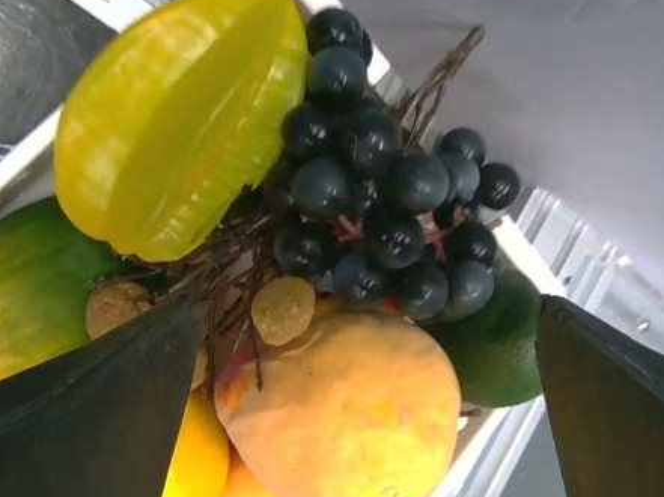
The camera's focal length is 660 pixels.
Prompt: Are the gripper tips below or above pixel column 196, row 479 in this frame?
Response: above

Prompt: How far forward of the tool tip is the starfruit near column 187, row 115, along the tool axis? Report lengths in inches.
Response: 2.6 in

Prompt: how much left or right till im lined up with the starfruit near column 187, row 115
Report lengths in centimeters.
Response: left: 5.1 cm

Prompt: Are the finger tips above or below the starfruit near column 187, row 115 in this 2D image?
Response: below

